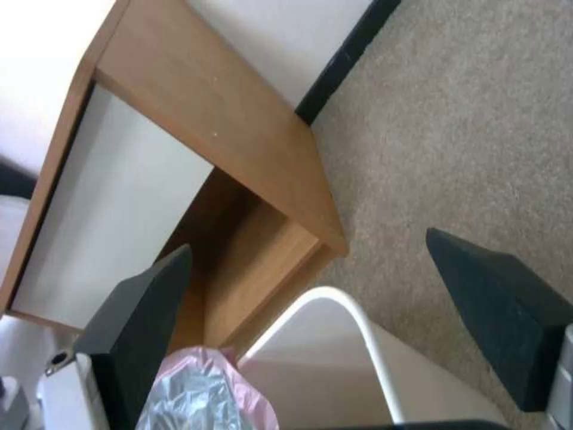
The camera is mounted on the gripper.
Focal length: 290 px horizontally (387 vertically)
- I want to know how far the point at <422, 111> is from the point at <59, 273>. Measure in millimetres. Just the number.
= 634
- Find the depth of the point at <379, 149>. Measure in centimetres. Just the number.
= 57.5
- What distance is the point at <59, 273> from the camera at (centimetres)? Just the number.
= 43.4
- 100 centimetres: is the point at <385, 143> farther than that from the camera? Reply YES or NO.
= NO.
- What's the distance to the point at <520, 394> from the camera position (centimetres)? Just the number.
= 7.8
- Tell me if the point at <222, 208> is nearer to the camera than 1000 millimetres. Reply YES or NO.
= YES.
